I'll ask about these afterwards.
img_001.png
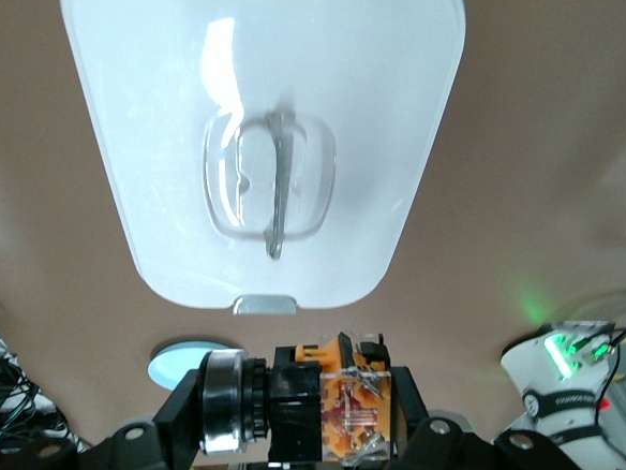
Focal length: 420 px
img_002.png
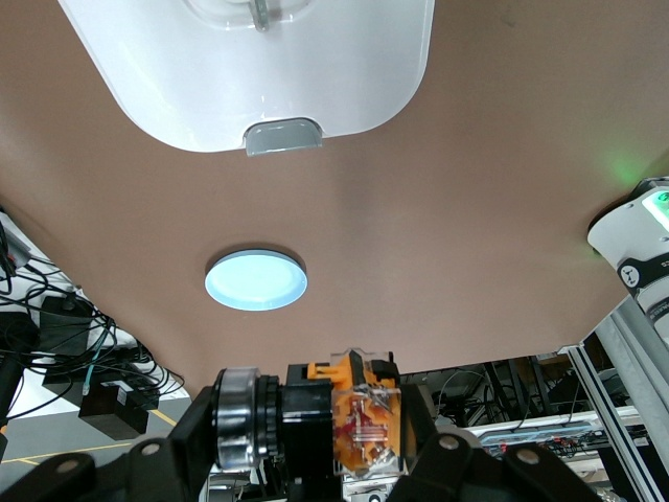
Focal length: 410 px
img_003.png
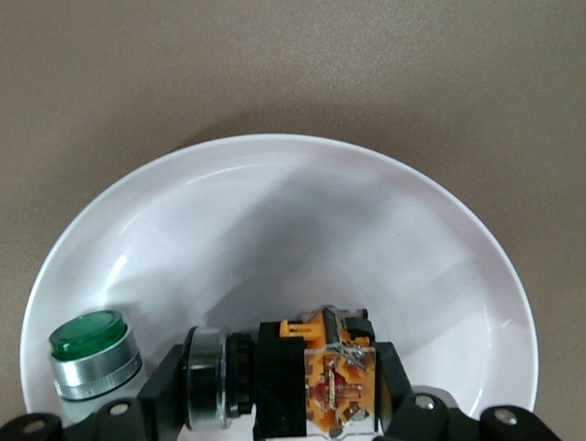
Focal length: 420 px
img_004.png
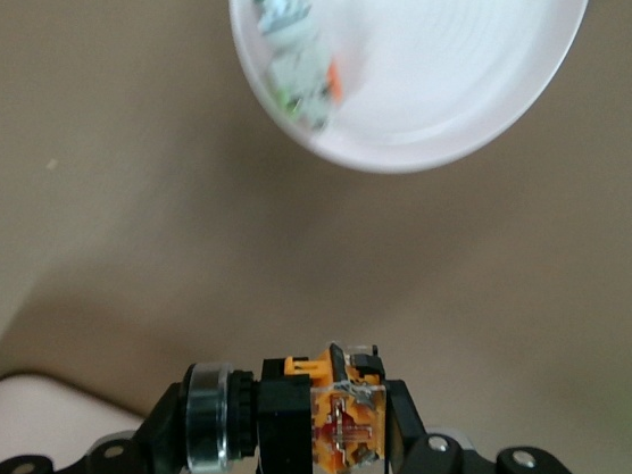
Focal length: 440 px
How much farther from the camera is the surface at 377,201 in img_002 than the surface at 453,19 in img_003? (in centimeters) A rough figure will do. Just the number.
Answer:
49
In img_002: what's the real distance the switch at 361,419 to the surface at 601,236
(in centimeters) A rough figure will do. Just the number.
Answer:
73
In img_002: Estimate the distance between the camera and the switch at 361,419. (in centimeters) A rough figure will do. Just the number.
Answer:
14
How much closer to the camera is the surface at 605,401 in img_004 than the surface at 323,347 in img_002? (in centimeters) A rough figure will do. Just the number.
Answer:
58
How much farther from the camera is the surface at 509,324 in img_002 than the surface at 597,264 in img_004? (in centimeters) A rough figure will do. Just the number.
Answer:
68
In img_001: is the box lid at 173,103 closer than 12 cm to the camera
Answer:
No
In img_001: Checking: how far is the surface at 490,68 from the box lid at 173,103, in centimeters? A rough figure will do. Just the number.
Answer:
33
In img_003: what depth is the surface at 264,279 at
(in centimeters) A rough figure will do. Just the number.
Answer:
16
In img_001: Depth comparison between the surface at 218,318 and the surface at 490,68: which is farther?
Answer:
surface at 218,318
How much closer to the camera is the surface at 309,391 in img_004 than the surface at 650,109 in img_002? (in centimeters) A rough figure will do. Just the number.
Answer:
40
